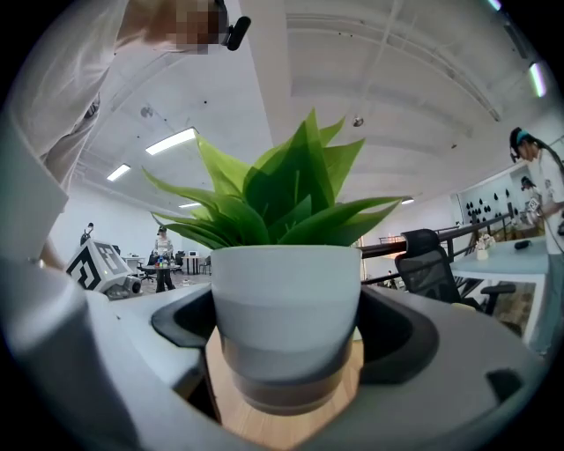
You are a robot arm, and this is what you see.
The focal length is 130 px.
**Seen from the camera, which is farther off, the point at (x=211, y=127) or the point at (x=198, y=163)?
(A) the point at (x=211, y=127) (B) the point at (x=198, y=163)**
B

**Along the viewing direction, how far away is the point at (x=189, y=142)?
(A) 4.70 meters (B) 2.59 meters (C) 8.54 meters**
B

**Give me the direct distance from the point at (x=383, y=166) to the point at (x=211, y=127).
(A) 2.27 meters (B) 3.53 meters (C) 5.47 meters**
C

